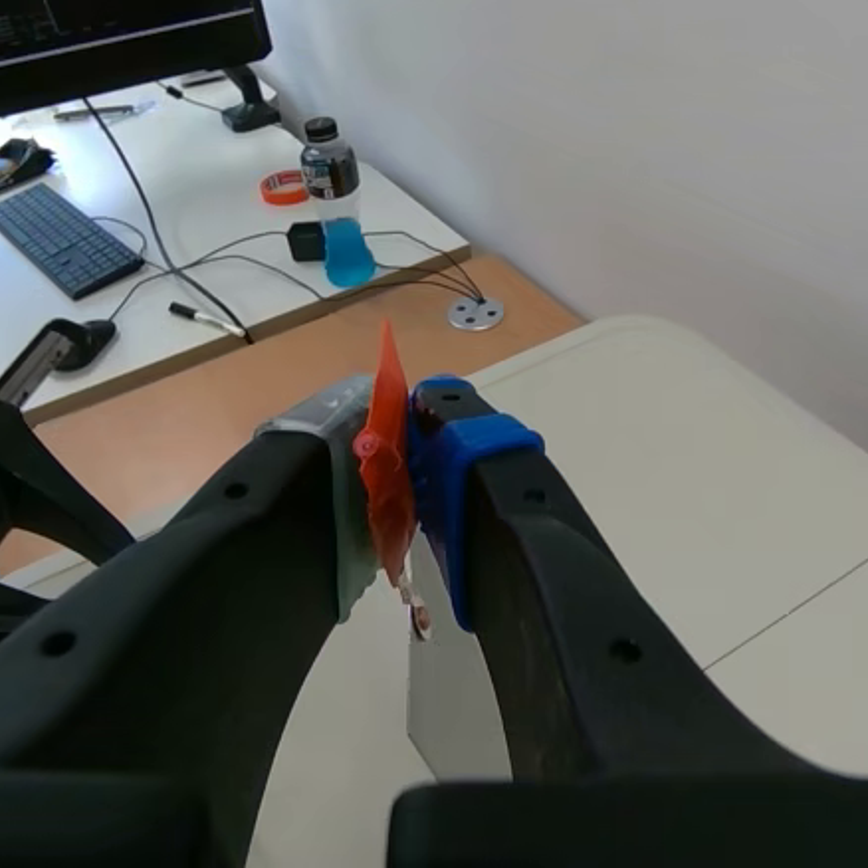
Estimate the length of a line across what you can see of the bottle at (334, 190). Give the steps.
Actual size ≈ 22.8 cm
Opposite edges: (320, 117), (353, 286)
Size in pixels = √((353 - 320)² + (286 - 117)²) = 172 px
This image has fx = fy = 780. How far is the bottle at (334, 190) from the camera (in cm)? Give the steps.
Depth = focal length × actual size / size in pixels = 780 × 22.8 / 172 = 103.4 cm
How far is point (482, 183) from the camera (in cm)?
108.6
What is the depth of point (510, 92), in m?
0.94
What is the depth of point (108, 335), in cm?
100.4
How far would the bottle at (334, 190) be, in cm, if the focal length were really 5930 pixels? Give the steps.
Depth = focal length × actual size / size in pixels = 5930 × 22.8 / 172 = 786.1 cm
